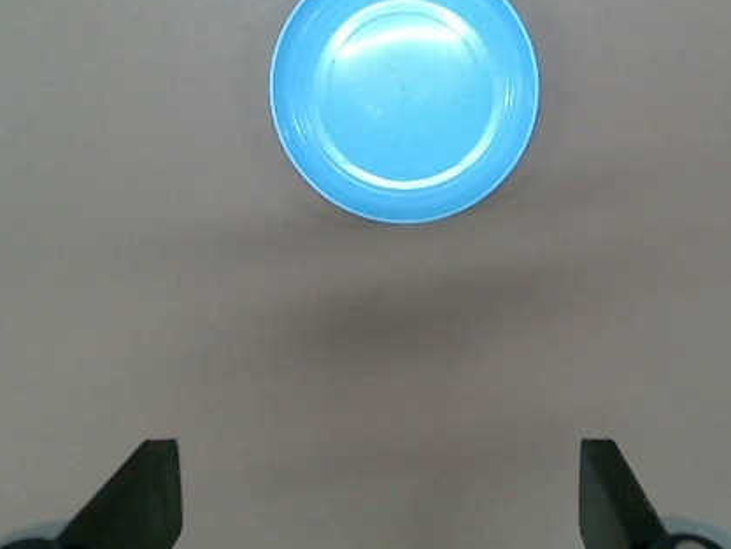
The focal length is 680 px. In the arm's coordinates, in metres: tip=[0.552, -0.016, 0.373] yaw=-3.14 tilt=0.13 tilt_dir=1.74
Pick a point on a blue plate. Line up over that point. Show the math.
Blue plate: pixel (405, 79)
Spot straight below the gripper: (400, 175)
Gap right in the picture ≈ 0.005 m
Gap up in the picture ≈ 0.073 m
Picture right, in the arm's axes = (cos(yaw), sin(yaw)) = (cos(-3.14), sin(-3.14)) = (-1.000, -0.002)
Picture up, in the arm's axes = (-sin(yaw), cos(yaw)) = (0.002, -1.000)
Move = gap right × picture right + gap up × picture up = 0.005 × (-1.000, -0.002) + 0.073 × (0.002, -1.000) = (-0.005, -0.073) m
Goal = tip + move = (0.552, -0.016) + (-0.005, -0.073) = (0.547, -0.089) m
Length of the move = √((-0.005)² + (-0.073)²) = 0.073 m
Already lined up (within 0.02 m)? 0.073 ≥ 0.02, so no
